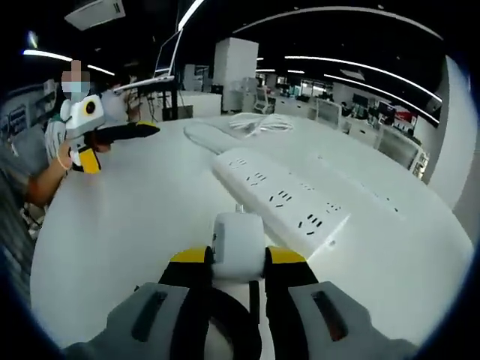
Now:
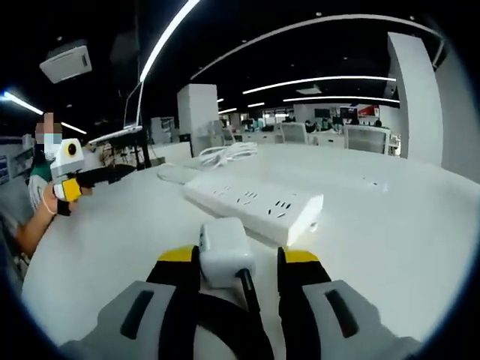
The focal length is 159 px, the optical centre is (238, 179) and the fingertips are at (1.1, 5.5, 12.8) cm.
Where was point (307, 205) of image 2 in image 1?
[336, 228]
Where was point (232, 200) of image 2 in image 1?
[265, 196]
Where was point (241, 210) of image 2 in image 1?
[273, 213]
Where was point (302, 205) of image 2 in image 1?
[332, 228]
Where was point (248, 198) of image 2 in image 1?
[282, 199]
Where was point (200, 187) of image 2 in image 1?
[231, 166]
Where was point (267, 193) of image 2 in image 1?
[301, 200]
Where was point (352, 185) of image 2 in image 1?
[376, 204]
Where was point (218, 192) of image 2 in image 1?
[251, 180]
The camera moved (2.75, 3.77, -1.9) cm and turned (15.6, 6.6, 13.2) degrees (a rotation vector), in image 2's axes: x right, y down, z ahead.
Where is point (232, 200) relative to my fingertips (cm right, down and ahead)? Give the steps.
Same point in image 1: (265, 196)
Lens distortion: small
Without the rotation = (265, 196) rotated by (-15.6, -6.6, -13.2) degrees = (256, 236)
Parallax in y = 236 - 200 = 36 px
Pixels from centre = 236 - 179 = 57 px
Depth = (focal length * move down - pixels from centre * move ahead) / parallax = (159 * 3.77 - 57 * (-1.9)) / 36 = (599.43 - (-108.3)) / 36 = 707.73 / 36 = 19.7 cm
Right of the camera = (x - centre x) * depth / focal length = (232 - 238) * 19.7 / 159 = -0.7 cm
Down from the camera = (y - centre y) * depth / focal length = (200 - 179) * 19.7 / 159 = 2.6 cm
From the fingertips = (right, down, depth) - fingertips = (-0.7, 2.6, 19.7) - (1.1, 5.5, 12.8) = (-1.8, -2.9, 6.9) cm
Would closing now pinch that exact spot? no
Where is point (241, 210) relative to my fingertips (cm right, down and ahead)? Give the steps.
Same point in image 1: (273, 213)
Lens distortion: small
Without the rotation = (273, 213) rotated by (-15.6, -6.6, -13.2) degrees = (269, 253)
Parallax in y = 253 - 210 = 43 px
Pixels from centre = 253 - 179 = 74 px
Depth = (focal length * move down - pixels from centre * move ahead) / parallax = (159 * 3.77 - 74 * (-1.9)) / 43 = (599.43 - (-140.6)) / 43 = 740.03 / 43 = 17.2 cm
Right of the camera = (x - centre x) * depth / focal length = (241 - 238) * 17.2 / 159 = 0.3 cm
Down from the camera = (y - centre y) * depth / focal length = (210 - 179) * 17.2 / 159 = 3.4 cm
From the fingertips = (right, down, depth) - fingertips = (0.3, 3.4, 17.2) - (1.1, 5.5, 12.8) = (-0.8, -2.1, 4.4) cm
Would closing now pinch that exact spot? no
